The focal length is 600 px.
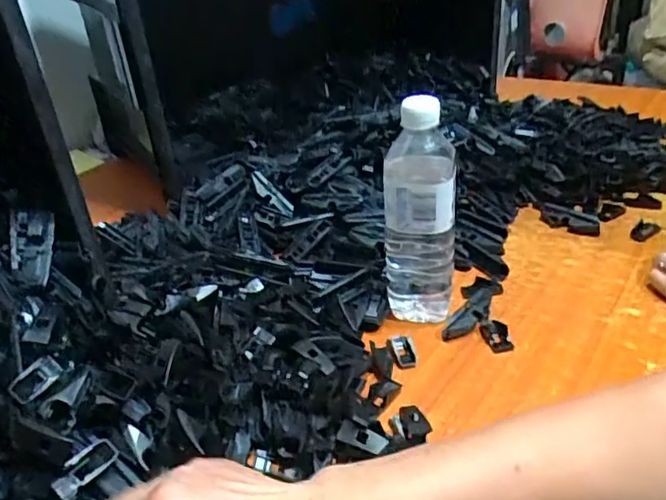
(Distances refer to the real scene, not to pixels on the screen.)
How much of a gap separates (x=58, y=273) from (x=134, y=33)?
1.085 feet

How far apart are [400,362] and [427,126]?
0.687ft

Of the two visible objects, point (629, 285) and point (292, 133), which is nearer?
point (629, 285)

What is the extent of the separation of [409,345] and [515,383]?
9.9cm

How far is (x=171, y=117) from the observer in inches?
37.67

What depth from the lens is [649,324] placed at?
55.6 cm

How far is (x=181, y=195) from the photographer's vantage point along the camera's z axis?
774mm

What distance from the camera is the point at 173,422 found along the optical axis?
0.427 meters

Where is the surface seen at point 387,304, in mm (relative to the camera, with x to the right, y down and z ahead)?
(54, 54, 589)

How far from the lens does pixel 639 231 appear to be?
701 mm

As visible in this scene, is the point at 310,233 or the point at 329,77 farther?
the point at 329,77

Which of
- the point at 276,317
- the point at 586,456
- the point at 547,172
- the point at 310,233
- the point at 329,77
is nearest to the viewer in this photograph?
the point at 586,456

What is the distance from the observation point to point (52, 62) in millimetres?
1049

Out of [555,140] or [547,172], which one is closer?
[547,172]

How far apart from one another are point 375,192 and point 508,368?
293 mm

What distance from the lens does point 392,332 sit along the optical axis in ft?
1.889

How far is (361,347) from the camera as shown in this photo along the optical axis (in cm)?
53.5

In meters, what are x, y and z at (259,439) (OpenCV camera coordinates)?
(-0.056, 0.145, 0.456)

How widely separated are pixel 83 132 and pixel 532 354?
2.968 ft

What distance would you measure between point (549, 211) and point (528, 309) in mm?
199

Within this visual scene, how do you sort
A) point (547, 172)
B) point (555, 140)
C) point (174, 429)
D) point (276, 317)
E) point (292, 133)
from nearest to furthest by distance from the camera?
point (174, 429) < point (276, 317) < point (547, 172) < point (555, 140) < point (292, 133)

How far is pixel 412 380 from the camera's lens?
517 millimetres

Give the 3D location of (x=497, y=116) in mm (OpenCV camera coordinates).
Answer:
(274, -222, 988)
